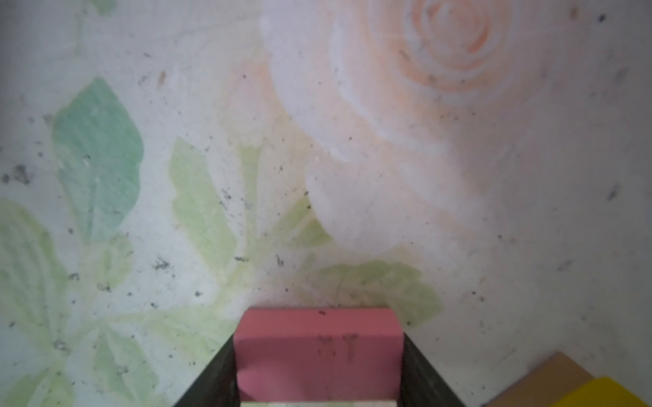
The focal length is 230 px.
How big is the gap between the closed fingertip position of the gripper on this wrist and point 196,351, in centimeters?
5.2

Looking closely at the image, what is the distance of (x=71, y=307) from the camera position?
0.092 metres

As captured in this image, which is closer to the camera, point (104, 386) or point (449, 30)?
point (449, 30)

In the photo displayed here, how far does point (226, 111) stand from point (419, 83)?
0.219 feet

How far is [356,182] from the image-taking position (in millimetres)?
85

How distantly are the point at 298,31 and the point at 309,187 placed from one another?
4.8 centimetres

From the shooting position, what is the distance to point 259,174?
3.28 inches

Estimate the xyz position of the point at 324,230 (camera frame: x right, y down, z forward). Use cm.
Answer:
(0.2, 0.6, 8.8)

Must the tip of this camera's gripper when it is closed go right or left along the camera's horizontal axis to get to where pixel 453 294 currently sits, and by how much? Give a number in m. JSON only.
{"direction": "right", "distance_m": 0.057}

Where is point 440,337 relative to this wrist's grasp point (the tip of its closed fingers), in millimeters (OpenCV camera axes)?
(53, 0, 5)

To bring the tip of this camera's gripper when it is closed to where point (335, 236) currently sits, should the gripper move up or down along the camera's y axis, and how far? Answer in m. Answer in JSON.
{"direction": "up", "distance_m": 0.043}

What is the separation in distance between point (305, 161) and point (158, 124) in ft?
0.170

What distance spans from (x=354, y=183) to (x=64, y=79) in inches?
4.02

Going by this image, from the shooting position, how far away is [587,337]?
10.2cm

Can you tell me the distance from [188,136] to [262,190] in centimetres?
3.1

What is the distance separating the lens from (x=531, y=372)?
0.104 m

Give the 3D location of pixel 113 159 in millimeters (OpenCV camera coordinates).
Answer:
(-73, -19, 81)

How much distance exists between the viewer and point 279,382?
0.257 ft

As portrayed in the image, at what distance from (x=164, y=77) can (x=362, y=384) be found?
0.385 feet

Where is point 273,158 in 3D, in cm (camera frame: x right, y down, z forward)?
(-1.7, -1.9, 8.2)

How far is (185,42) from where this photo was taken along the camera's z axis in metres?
0.074

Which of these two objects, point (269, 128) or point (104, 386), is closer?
point (269, 128)

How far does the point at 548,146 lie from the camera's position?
8.4 centimetres

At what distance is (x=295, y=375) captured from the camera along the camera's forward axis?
0.078 m
